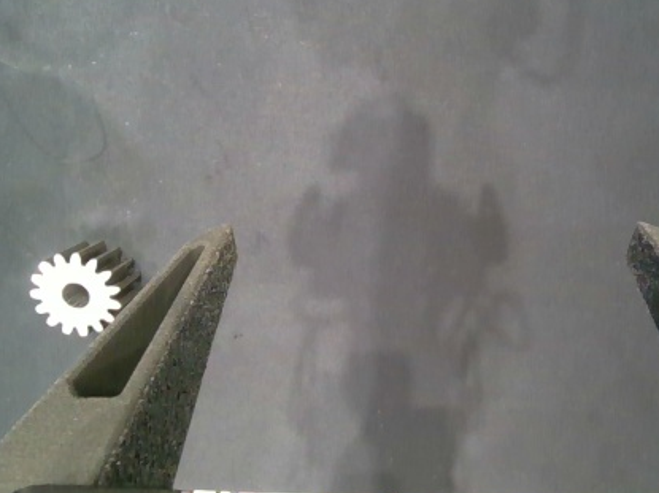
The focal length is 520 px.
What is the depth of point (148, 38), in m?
0.284
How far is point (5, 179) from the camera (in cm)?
30.2
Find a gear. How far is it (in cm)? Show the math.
Pixel: (86, 278)
Endpoints: (48, 324), (114, 249)
Apparent size = sqrt((114 - 48)^2 + (324 - 249)^2) = 100 px
Physical size ≈ 5.6 cm
Distance from the camera = focal length * physical size / apparent size = 520 * 5.6 / 100 = 29.1 cm
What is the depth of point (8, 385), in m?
0.339
